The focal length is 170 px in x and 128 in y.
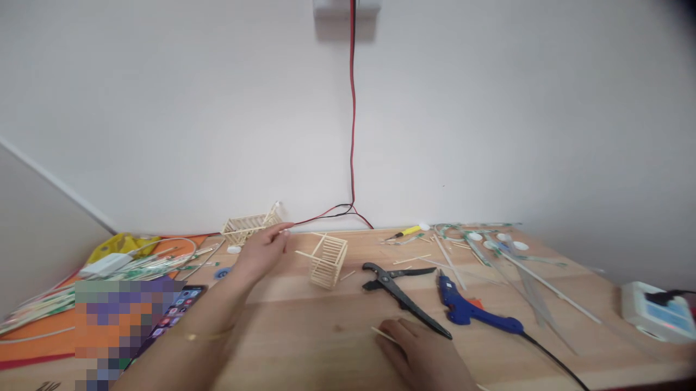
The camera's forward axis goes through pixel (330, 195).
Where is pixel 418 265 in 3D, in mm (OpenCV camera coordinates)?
(214, 226, 418)

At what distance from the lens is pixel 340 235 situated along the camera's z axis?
520 millimetres

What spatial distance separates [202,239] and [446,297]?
2.048 feet

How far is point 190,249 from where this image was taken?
0.46 m

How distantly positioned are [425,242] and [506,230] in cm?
27.9

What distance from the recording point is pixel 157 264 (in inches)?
16.00

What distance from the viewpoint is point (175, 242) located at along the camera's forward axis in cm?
47.9

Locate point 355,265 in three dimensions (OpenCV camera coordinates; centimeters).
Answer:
(6.1, 22.8, 42.2)

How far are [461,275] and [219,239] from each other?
0.63m

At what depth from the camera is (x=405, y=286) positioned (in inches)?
14.37

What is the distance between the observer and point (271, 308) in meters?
0.33

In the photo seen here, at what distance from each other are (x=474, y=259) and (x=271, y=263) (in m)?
0.49

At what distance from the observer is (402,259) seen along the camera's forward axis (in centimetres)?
44.0

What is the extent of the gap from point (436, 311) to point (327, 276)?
0.22m

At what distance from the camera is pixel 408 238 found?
19.79 inches

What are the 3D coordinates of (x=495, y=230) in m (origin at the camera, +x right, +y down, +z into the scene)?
(0.505, 0.142, 0.526)

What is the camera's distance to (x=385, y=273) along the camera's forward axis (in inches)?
15.00
